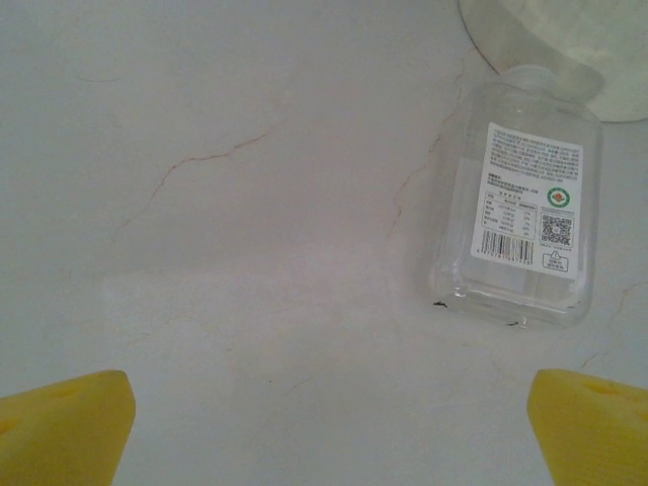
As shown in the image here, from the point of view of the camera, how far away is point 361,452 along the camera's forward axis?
0.23 metres

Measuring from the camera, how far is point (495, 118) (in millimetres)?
237

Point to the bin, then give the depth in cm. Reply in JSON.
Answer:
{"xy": [567, 51], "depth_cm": 25.0}

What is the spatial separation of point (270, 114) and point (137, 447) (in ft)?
0.75

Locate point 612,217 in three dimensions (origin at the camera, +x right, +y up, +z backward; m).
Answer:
(0.205, 0.018, -0.281)

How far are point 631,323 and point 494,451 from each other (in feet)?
0.42

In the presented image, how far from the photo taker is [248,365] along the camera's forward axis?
243mm

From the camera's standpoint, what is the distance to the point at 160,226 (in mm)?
261

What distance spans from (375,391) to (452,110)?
0.21 metres

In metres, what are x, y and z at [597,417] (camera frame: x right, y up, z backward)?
(0.051, -0.032, -0.073)

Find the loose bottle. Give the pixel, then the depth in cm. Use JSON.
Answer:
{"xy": [521, 218], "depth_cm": 22.4}

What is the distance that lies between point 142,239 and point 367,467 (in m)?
0.20

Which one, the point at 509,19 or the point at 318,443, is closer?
the point at 318,443

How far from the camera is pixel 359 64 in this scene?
300mm

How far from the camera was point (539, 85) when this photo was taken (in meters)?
0.25

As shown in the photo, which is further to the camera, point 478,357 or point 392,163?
point 392,163

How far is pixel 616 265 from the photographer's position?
0.893ft

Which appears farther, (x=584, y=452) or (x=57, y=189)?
(x=57, y=189)

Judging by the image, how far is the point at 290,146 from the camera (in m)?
0.28
